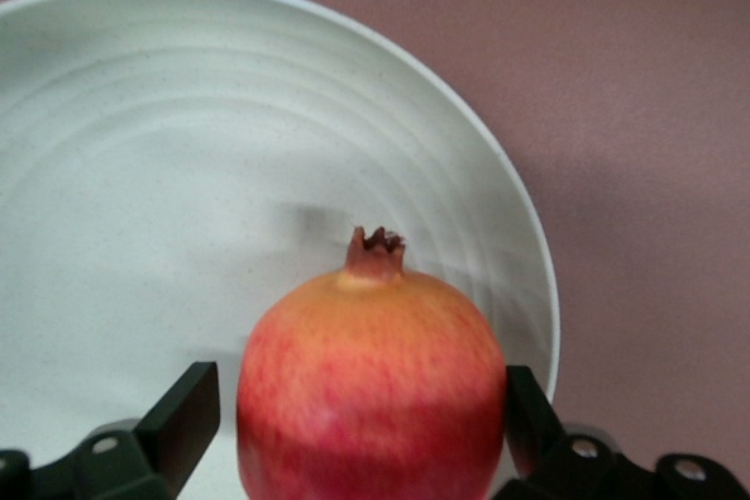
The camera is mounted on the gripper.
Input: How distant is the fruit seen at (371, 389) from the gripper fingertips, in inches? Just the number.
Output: 2.1
